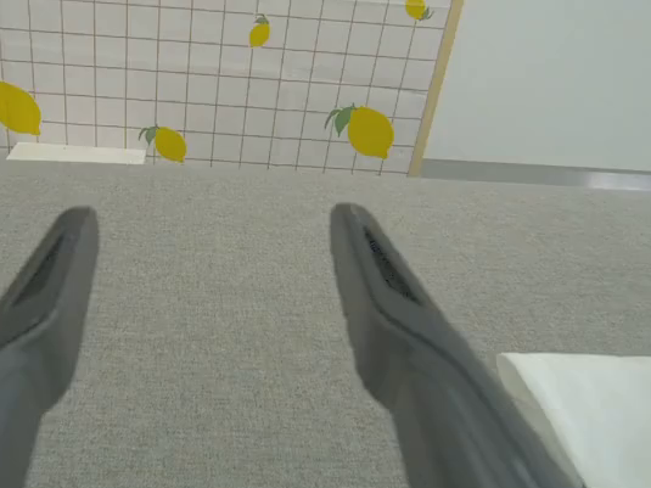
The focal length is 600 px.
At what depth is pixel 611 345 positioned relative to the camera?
36.1 cm

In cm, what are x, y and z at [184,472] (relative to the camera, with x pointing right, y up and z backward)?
(-5.7, -9.2, -24.3)

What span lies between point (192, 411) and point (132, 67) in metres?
0.771

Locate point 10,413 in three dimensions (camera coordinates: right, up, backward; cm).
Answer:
(-3.8, -2.1, -6.8)

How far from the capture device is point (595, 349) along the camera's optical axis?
0.354m

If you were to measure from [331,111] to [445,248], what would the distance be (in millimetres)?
642

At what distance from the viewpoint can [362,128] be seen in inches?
41.17

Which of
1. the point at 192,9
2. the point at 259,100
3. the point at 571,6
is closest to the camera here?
the point at 192,9

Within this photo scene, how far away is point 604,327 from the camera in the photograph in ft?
1.224

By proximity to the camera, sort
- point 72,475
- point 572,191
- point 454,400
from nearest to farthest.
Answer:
point 454,400
point 72,475
point 572,191

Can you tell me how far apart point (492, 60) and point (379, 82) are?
0.320 metres

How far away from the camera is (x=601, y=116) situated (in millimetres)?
1329

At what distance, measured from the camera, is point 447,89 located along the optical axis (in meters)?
1.218

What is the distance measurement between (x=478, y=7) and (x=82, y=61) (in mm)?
726

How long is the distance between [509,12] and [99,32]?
753mm

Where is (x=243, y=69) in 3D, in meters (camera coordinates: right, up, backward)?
(-0.129, 0.283, -0.945)

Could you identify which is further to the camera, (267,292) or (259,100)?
(259,100)

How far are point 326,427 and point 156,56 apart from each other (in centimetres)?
77.8

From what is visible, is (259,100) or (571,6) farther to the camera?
(571,6)

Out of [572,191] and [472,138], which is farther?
[472,138]

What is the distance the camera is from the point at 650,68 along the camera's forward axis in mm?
1290

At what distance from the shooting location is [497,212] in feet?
1.595

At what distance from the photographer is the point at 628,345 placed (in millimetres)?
364
